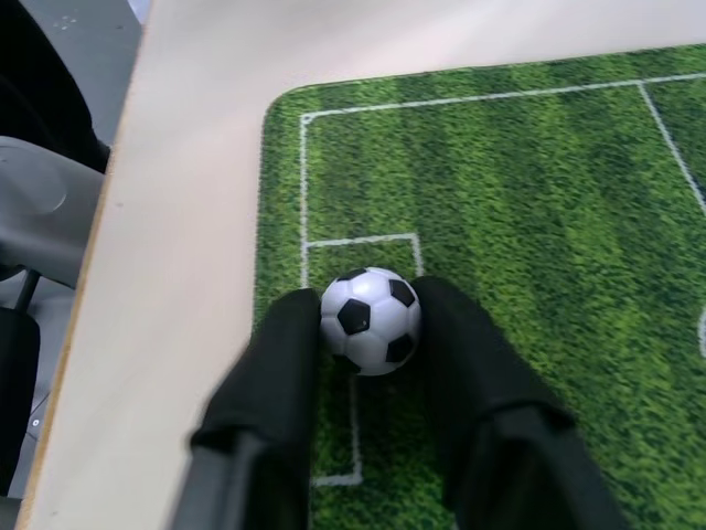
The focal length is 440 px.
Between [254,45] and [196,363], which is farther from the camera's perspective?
[254,45]

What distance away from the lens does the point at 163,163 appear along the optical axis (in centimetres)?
13.7

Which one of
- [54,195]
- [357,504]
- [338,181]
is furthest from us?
[54,195]

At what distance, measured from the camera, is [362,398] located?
0.10m

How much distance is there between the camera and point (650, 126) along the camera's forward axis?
129 mm

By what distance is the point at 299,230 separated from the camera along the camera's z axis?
11.9 cm

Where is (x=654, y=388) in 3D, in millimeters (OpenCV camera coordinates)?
(69, 28, 96)

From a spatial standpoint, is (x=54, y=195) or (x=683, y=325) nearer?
(x=683, y=325)

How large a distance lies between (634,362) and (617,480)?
0.088 ft

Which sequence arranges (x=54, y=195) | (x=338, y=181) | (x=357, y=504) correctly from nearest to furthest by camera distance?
(x=357, y=504), (x=338, y=181), (x=54, y=195)

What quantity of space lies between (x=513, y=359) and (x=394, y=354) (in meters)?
0.02

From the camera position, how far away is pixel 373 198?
12.3 cm

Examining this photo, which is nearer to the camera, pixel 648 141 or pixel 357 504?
pixel 357 504

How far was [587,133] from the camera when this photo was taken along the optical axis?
0.13 metres

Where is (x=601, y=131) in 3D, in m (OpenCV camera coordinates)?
(0.077, -0.040, 0.131)

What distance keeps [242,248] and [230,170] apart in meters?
0.03

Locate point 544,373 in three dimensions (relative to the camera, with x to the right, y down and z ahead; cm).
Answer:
(4.5, 2.5, 9.9)

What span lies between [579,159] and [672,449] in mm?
79

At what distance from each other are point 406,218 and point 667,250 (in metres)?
0.07

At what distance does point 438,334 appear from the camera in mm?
76

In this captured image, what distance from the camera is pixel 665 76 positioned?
0.14m

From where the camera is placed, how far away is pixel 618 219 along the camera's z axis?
0.12 metres

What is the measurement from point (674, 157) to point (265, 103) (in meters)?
0.13
